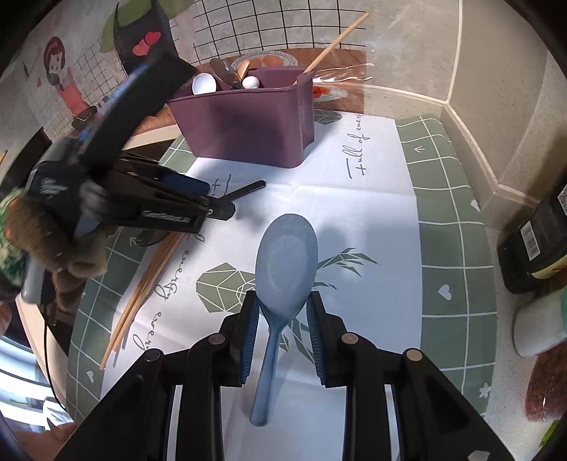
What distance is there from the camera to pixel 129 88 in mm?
68

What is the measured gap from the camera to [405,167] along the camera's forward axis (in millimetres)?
232

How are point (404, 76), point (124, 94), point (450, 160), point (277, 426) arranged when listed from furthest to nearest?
point (404, 76)
point (450, 160)
point (277, 426)
point (124, 94)

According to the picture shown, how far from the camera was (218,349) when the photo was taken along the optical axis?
0.070 meters

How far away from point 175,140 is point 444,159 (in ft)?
1.355

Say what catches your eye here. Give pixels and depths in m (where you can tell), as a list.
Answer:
- black-handled spoon (247,187): 0.242 m
- pale blue rice paddle (287,258): 0.113 m
- white cup (538,329)
- purple utensil holder (247,124): 0.216 m
- dark bottle (532,231)
- furry brown sleeve (53,241)

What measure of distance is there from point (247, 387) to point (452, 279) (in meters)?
0.200

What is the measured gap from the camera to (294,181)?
0.795 ft

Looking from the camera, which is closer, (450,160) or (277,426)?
(277,426)

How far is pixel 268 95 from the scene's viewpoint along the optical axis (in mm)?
175

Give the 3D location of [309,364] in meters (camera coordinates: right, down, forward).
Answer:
(0.020, 0.093, 0.146)

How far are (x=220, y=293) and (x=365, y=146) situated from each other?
25.4cm

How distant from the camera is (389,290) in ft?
0.546

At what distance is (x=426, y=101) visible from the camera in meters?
0.242

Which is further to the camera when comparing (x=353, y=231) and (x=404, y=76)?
(x=404, y=76)

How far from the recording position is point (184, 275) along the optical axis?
204 mm

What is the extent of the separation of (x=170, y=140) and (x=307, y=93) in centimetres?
28.7

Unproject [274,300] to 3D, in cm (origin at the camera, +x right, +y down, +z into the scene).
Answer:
(-0.4, 3.1, 10.9)
